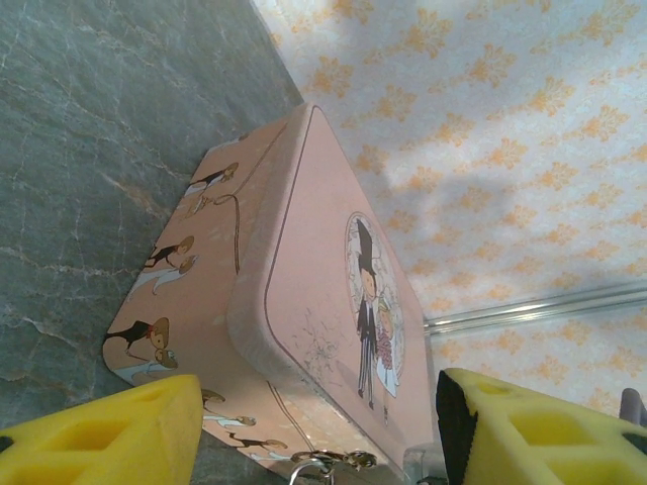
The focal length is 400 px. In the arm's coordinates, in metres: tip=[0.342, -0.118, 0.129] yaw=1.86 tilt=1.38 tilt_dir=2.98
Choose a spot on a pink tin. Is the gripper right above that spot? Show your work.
Pink tin: at (273, 293)
Where the gripper would land: (11, 432)
Offset right in the picture: about 0.020 m
Offset up in the picture: about 0.044 m
Picture right, in the arm's axes = (cos(yaw), sin(yaw)) = (cos(1.86), sin(1.86)) = (-0.285, 0.958)
Picture up, in the arm's axes = (-sin(yaw), cos(yaw)) = (-0.958, -0.285)
Move = offset right * picture right + offset up * picture up = 0.020 * (-0.285, 0.958) + 0.044 * (-0.958, -0.285) = (-0.048, 0.007) m
Target = tip + move = (0.342, -0.118) + (-0.048, 0.007) = (0.294, -0.111) m
Distance to move = sqrt((-0.048)^2 + 0.007^2) = 0.049 m
Lined up (within 0.02 m)? 0.049 >= 0.02, so no
